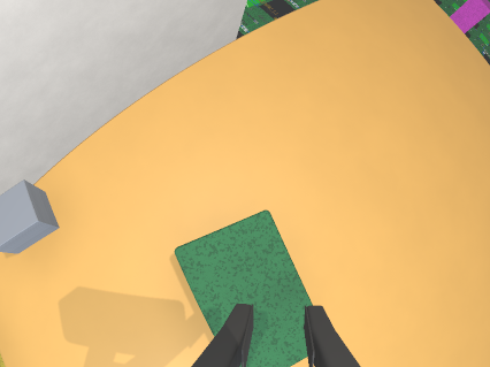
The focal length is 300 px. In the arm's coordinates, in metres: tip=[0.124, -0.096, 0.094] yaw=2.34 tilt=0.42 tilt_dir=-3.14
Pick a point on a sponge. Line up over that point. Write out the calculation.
Sponge: at (255, 280)
Where the gripper would land: (247, 298)
Gap right in the picture ~ 0.005 m
Gap up in the picture ~ 0.013 m
Picture right, in the arm's axes = (cos(yaw), sin(yaw)) = (cos(2.34), sin(2.34)) = (-0.696, 0.718)
Picture up, in the arm's axes = (-sin(yaw), cos(yaw)) = (-0.718, -0.696)
Move = gap right * picture right + gap up * picture up = 0.005 * (-0.696, 0.718) + 0.013 * (-0.718, -0.696) = (-0.013, -0.005) m
New position = tip + move = (0.124, -0.096) + (-0.013, -0.005) = (0.111, -0.101) m
Distance to move = sqrt((-0.013)**2 + (-0.005)**2) = 0.014 m
Lined up already (within 0.02 m)? 0.014 < 0.02, so yes
